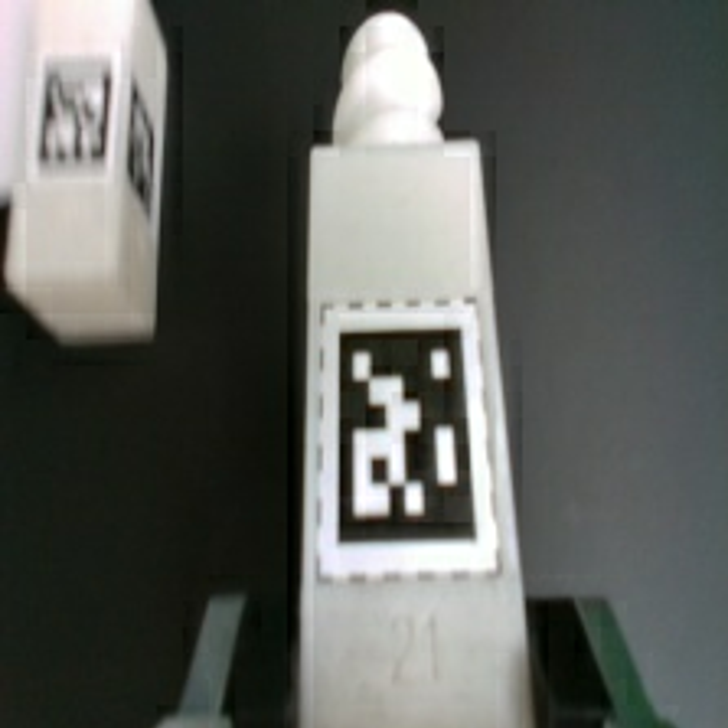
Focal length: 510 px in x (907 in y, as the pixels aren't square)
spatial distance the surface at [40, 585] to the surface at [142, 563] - 1.2 inches.
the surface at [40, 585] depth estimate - 6.2 inches.
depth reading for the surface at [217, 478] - 6.5 inches.
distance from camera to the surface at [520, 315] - 7.0 inches.
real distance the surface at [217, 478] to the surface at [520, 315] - 4.2 inches.
